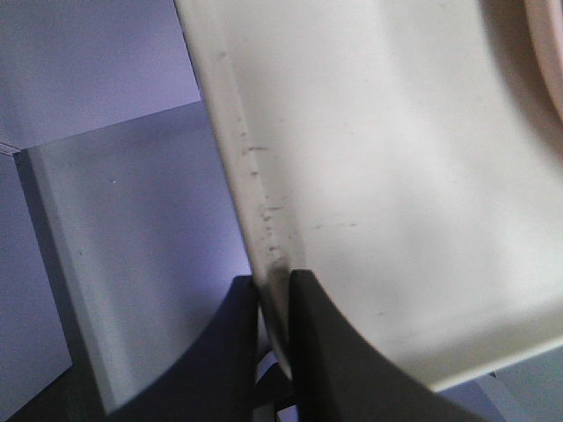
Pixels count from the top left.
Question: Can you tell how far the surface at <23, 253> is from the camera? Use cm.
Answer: 86.8 centimetres.

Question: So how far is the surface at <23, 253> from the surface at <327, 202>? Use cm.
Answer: 89.9 centimetres.

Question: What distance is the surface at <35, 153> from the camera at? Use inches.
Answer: 39.0 inches.

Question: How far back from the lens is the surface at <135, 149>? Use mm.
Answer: 1011 millimetres.

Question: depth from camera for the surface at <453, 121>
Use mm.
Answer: 143 millimetres.

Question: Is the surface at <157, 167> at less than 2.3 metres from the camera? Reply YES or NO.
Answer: YES.

